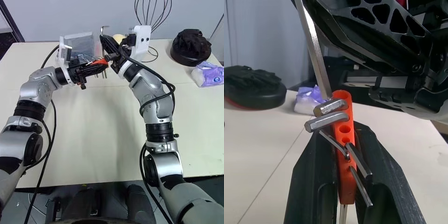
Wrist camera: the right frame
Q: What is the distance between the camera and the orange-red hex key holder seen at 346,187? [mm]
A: From the viewpoint of this photo, the orange-red hex key holder seen at 346,187 is 67 millimetres away.
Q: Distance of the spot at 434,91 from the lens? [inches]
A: The distance from the camera to the spot at 434,91 is 4.2 inches.
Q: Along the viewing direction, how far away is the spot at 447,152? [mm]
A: In this image, the depth of the spot at 447,152 is roughly 485 millimetres.
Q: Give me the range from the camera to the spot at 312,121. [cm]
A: The camera sees the spot at 312,121 at a depth of 7.1 centimetres.
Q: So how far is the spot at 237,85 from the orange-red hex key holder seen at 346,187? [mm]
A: Taking depth into account, the spot at 237,85 and the orange-red hex key holder seen at 346,187 are 560 millimetres apart.
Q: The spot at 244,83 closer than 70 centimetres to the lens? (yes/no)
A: Yes.
